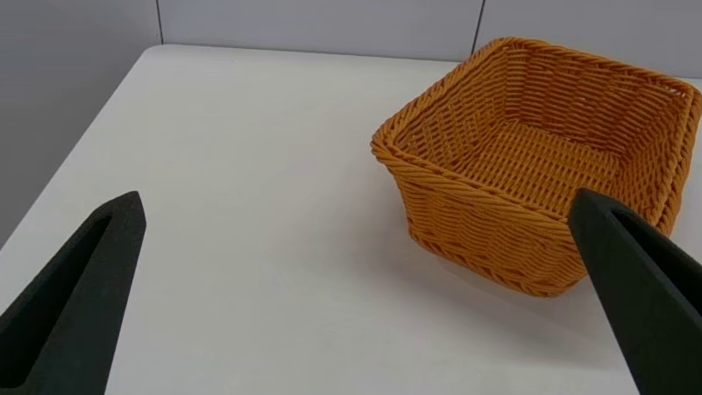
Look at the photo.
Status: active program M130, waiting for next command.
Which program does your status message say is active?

The active program is M130.

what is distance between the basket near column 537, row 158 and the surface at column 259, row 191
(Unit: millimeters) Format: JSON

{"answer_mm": 274}

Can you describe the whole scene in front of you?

An empty woven basket sits on the right side of a white tabletop, with grey panels behind the table. My two dark gripper fingers reach in from the left and right edges of the view. The rest of the tabletop is clear.

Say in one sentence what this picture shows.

The picture shows an empty orange-brown wicker basket on a white table, seen between two dark gripper fingers.

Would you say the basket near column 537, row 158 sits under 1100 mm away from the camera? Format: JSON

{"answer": true}

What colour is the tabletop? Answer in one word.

White

